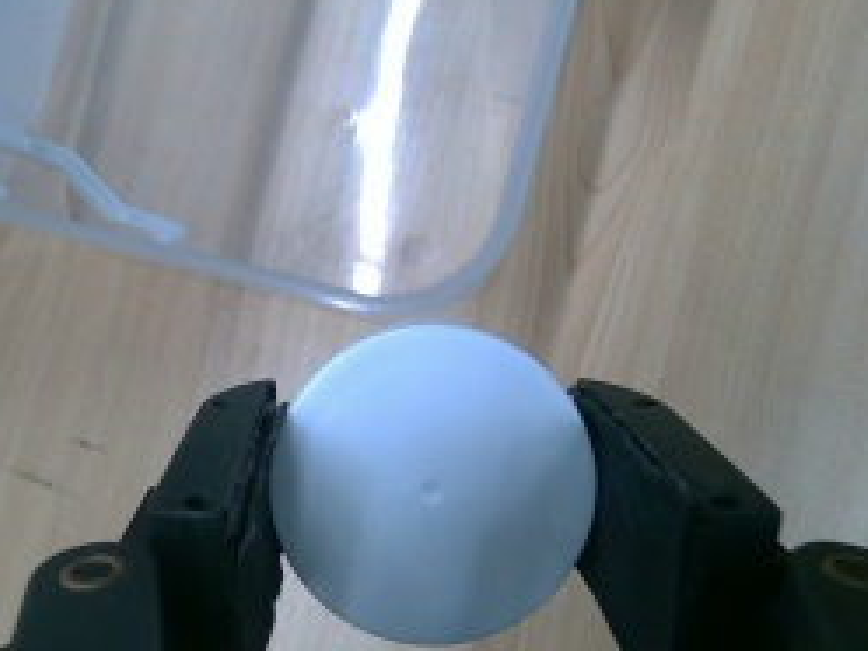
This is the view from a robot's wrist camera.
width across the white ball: 3.8 cm
